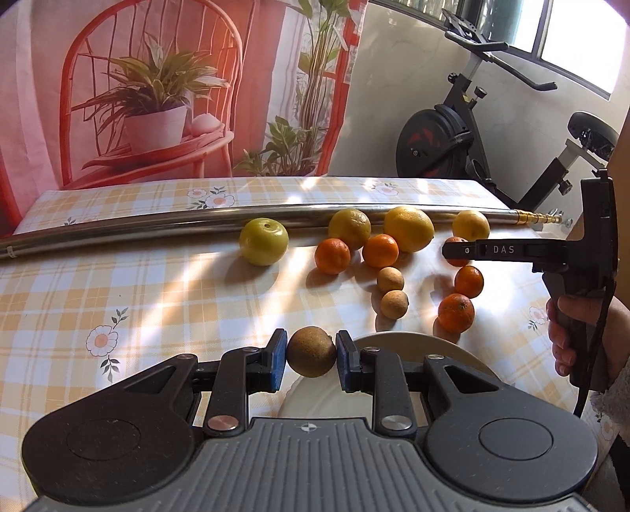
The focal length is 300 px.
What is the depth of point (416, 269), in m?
0.323
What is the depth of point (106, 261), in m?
0.252
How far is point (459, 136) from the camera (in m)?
1.002
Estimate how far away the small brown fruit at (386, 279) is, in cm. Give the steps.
Physical size ≈ 2.6 cm
Endpoints: (376, 282), (403, 276)
Size in the image = √((403 - 376)² + (282 - 276)²) = 28 px
Depth = focal length · physical size / size in the image = 300 · 2.6 / 28 = 27.9 cm
